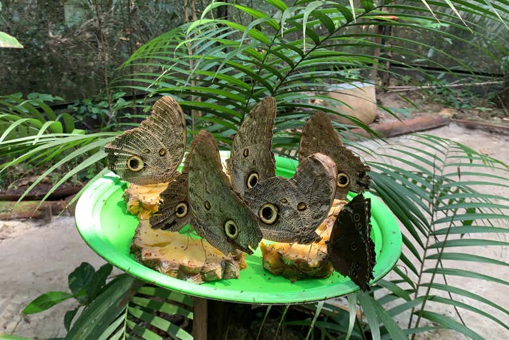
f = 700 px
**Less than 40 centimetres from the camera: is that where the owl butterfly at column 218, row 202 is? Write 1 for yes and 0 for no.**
0

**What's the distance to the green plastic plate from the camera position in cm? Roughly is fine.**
54 centimetres

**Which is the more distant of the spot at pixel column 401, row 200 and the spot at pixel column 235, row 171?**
the spot at pixel column 401, row 200

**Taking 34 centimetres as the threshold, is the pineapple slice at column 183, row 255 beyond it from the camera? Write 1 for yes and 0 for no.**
1

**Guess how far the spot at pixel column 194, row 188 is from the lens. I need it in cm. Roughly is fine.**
55 centimetres

